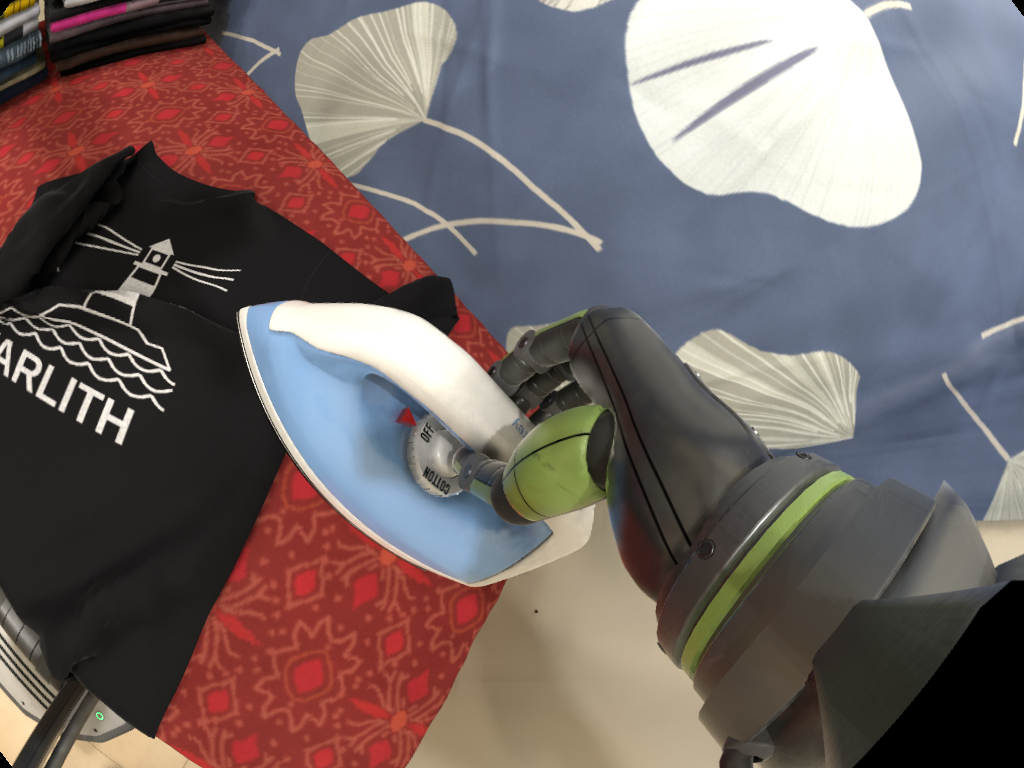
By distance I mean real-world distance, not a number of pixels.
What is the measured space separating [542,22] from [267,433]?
0.476 m

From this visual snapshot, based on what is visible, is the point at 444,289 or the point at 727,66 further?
the point at 444,289

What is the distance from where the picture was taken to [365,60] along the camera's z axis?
34.2 centimetres

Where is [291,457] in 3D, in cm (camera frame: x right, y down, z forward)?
(-12.9, 4.3, 19.4)

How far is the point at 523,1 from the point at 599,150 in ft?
0.649

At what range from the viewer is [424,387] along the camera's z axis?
154mm

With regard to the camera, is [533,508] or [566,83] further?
[566,83]

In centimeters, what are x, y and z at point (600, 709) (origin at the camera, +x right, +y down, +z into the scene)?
(11.2, 41.1, 34.7)

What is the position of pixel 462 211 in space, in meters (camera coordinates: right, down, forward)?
(-0.064, -0.222, 0.453)

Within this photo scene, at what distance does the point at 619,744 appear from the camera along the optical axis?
0.943 feet

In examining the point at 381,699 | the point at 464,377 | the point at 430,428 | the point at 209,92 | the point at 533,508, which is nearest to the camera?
the point at 533,508

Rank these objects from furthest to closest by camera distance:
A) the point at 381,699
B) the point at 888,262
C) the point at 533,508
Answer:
the point at 888,262
the point at 381,699
the point at 533,508

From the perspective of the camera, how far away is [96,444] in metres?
0.158

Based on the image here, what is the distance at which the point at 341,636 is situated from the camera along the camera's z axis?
9.50 inches

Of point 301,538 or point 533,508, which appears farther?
point 301,538

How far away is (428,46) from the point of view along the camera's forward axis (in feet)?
1.042

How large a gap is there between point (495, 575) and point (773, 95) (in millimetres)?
486

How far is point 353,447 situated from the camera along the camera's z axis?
0.181 meters

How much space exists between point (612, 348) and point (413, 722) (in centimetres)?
36.1

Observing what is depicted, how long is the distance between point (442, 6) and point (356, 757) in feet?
2.485

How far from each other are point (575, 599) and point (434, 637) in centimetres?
32.6

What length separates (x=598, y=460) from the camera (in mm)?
96

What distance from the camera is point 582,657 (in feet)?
1.435
